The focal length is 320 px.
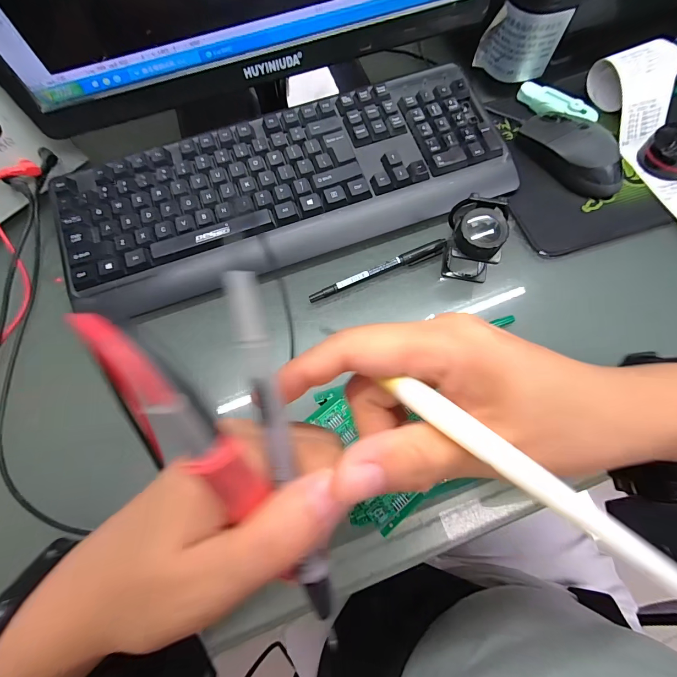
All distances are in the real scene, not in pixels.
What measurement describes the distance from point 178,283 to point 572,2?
1.515ft

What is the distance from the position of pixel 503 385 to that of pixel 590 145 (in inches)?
13.26

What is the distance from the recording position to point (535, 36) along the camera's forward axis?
0.331 metres

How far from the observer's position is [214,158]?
315mm

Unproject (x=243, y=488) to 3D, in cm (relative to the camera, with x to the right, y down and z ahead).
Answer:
(-2.9, 4.6, 9.9)

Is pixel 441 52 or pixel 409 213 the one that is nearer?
pixel 409 213

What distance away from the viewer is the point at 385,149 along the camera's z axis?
32.3cm

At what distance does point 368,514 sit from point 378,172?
0.293 meters

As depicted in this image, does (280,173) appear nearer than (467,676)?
No

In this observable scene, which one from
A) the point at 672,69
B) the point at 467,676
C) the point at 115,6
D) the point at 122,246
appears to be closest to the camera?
the point at 467,676

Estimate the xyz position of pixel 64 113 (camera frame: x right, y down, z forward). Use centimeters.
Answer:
(-25.0, -20.5, 29.6)

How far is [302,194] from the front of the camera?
0.307 metres

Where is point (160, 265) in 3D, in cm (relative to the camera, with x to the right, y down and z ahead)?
(-16.3, -6.7, 29.7)

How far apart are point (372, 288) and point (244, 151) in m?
0.184

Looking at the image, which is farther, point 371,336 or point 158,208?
point 158,208

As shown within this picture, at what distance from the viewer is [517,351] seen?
4.47 inches

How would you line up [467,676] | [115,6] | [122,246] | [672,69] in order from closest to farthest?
[467,676] < [122,246] < [672,69] < [115,6]

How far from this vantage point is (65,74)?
0.275 metres

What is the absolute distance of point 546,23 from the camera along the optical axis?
323mm

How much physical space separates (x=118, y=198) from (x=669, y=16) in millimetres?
623

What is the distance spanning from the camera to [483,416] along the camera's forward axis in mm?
112

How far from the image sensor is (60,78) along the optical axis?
275 millimetres

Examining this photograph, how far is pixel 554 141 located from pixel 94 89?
43.0 cm
